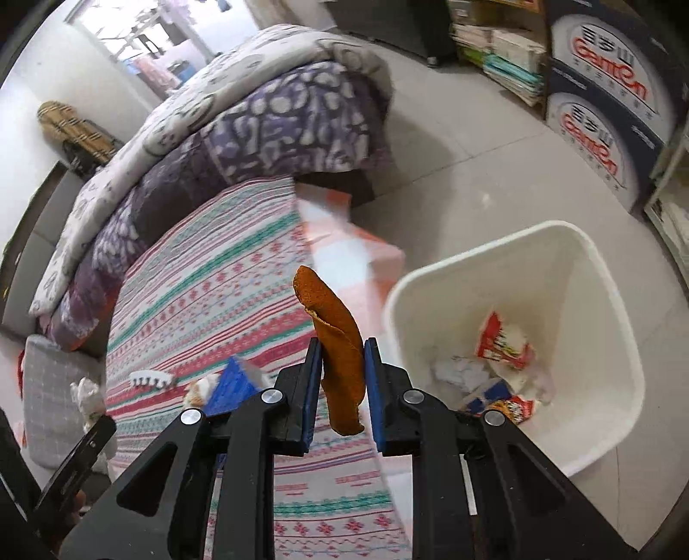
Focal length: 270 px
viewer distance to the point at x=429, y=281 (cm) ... 23.8
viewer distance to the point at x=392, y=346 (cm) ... 21.9
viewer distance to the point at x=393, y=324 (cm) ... 22.7
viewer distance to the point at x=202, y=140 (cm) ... 39.9
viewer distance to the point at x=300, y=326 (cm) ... 26.1
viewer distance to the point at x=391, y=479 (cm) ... 17.3
